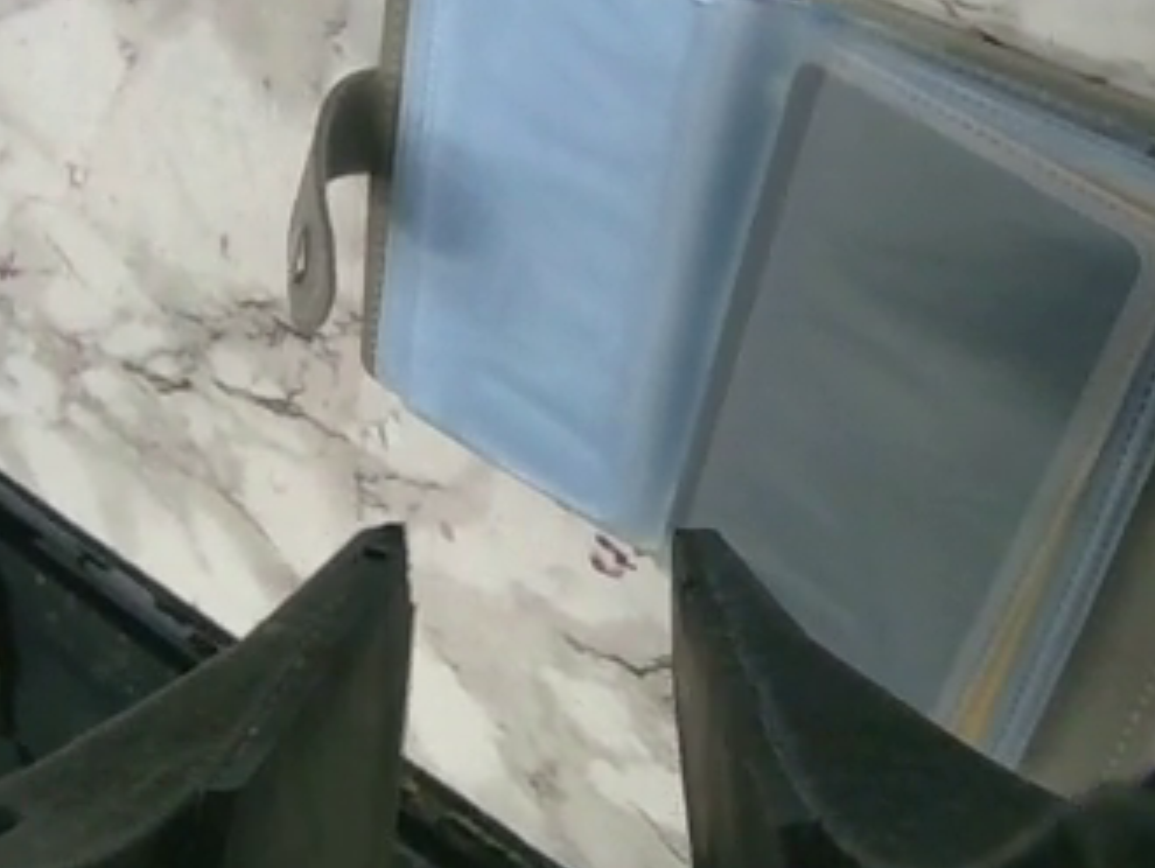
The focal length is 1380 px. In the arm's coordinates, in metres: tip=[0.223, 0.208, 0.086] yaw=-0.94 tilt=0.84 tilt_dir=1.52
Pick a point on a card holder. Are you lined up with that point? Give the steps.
Card holder: at (771, 260)
Going straight down, the gripper lands at: (888, 364)
Offset right in the image ≈ -0.019 m
Offset up in the image ≈ 0.013 m
Image right, in the arm's axes = (cos(yaw), sin(yaw)) = (cos(-0.94), sin(-0.94)) = (0.590, -0.808)
Image up, in the arm's axes = (-sin(yaw), cos(yaw)) = (0.808, 0.590)
Move = offset right * image right + offset up * image up = -0.019 * (0.590, -0.808) + 0.013 * (0.808, 0.590) = (-0.001, 0.023) m
New position = tip + move = (0.223, 0.208) + (-0.001, 0.023) = (0.222, 0.231) m
Distance to move = sqrt((-0.001)^2 + 0.023^2) = 0.023 m
Lined up (within 0.02 m)? 0.023 >= 0.02, so no
